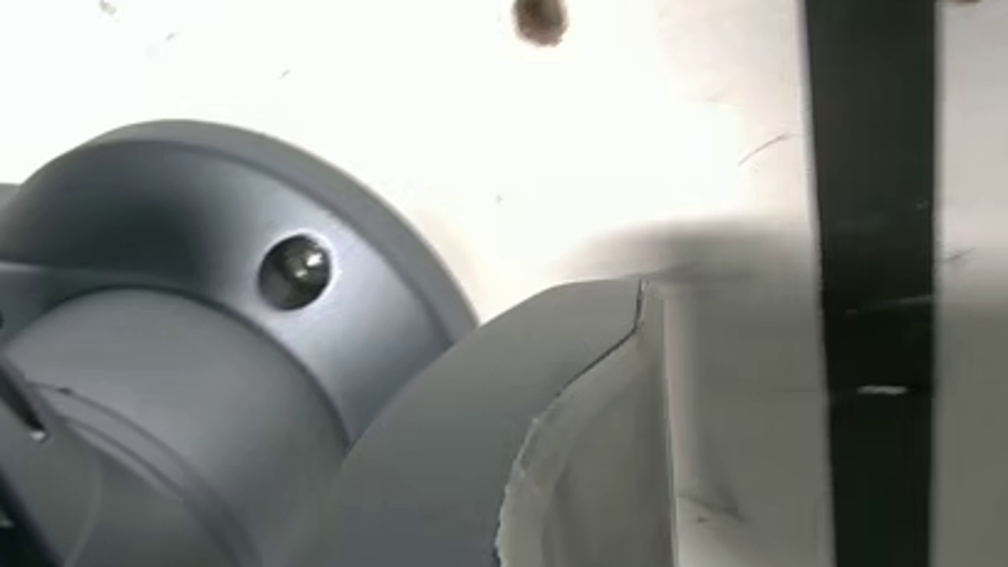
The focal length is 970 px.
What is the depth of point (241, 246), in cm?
16.5
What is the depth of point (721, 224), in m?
0.164
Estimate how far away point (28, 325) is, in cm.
16.9
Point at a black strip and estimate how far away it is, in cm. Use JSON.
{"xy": [875, 258], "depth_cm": 16.2}
